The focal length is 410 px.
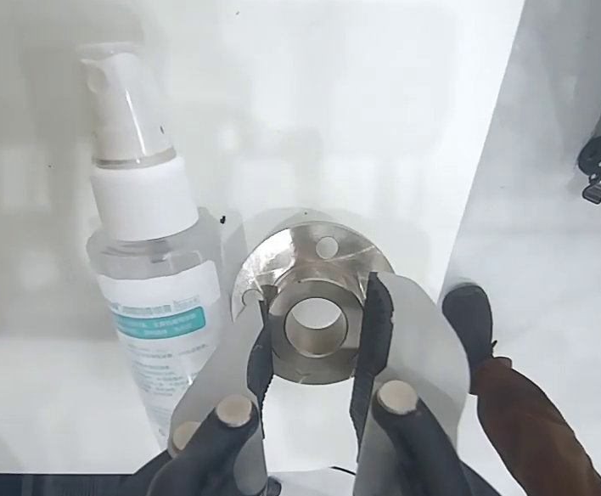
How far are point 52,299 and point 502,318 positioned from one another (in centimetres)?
95.2

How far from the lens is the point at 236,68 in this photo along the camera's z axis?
130 millimetres

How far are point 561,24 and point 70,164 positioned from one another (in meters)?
0.824

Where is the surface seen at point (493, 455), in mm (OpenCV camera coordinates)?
(563, 607, 1089)

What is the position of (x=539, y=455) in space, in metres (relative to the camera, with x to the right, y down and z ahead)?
(0.395, 0.342, 0.607)

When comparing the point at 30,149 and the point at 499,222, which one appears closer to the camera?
the point at 30,149

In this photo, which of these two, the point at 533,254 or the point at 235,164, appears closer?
the point at 235,164

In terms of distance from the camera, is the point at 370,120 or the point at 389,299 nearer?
the point at 389,299

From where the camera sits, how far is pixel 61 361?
0.172 meters

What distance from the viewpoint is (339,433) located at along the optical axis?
0.653ft

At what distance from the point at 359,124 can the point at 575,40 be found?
0.783m

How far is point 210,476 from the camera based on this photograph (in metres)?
0.071

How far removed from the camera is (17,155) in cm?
13.8

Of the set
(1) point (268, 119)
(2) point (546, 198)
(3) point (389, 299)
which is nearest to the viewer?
(3) point (389, 299)

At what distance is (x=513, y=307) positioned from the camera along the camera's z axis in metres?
0.905

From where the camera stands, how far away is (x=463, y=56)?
0.131 meters

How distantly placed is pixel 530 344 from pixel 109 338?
1.034m

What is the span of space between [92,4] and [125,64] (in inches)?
0.66

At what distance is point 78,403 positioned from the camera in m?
0.182

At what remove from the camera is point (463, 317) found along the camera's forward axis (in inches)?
33.50

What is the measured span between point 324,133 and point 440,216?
52 millimetres

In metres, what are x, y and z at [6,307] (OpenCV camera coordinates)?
(-0.116, 0.023, 0.161)

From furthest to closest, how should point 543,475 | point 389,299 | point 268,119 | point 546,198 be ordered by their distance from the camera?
point 546,198, point 543,475, point 268,119, point 389,299
